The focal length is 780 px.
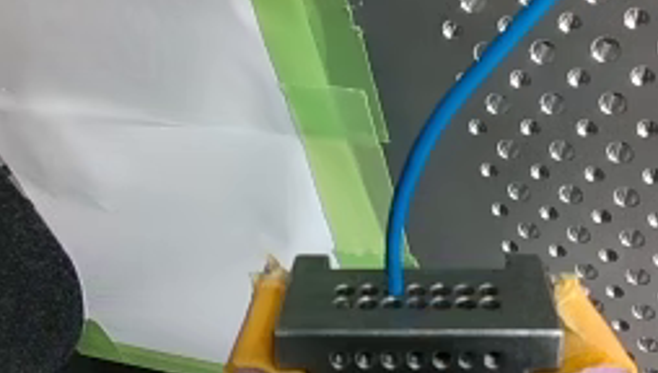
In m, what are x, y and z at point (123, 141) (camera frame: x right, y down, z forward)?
(-0.105, -0.023, 0.412)

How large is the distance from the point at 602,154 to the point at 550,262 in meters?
0.063

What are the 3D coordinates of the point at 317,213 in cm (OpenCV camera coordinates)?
(-0.5, 1.2, 35.9)

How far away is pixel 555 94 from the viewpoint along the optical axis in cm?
25.5

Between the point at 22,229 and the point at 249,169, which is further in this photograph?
the point at 22,229

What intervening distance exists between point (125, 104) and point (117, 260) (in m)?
0.148

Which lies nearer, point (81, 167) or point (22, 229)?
point (81, 167)

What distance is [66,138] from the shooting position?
44.7 cm

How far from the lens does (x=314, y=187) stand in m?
0.348

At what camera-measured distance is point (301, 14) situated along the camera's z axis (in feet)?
0.938

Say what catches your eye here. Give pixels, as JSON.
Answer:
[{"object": "blue cable", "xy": [467, 86]}]

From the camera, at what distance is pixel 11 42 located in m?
0.408

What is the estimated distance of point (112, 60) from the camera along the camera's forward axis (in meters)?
0.371

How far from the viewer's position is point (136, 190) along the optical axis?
1.434 ft

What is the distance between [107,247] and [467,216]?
0.272 meters

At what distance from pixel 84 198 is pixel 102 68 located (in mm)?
127

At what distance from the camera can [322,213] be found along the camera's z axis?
35.7 centimetres

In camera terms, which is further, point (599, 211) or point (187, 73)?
point (187, 73)
